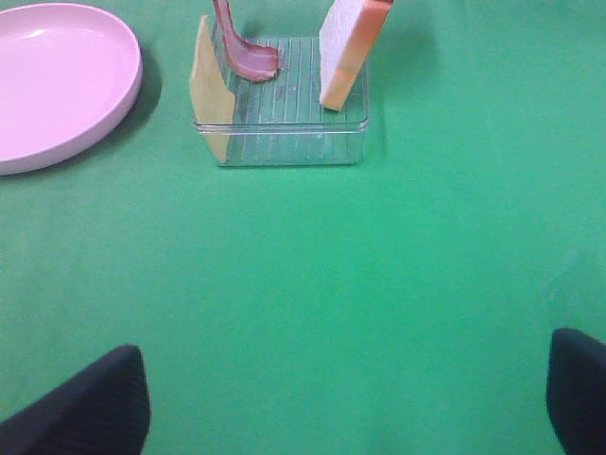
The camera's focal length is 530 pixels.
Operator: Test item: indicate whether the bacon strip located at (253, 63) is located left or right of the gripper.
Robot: From what I can see, left.
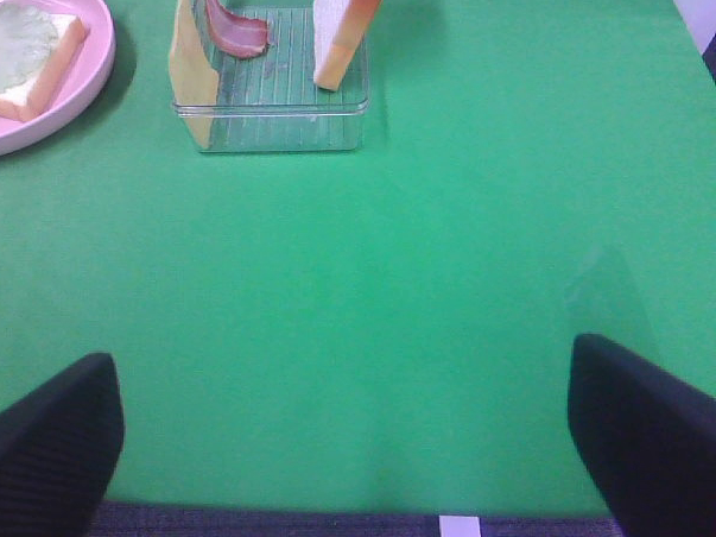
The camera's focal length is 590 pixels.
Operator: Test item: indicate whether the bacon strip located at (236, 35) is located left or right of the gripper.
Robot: From what I can see, left.
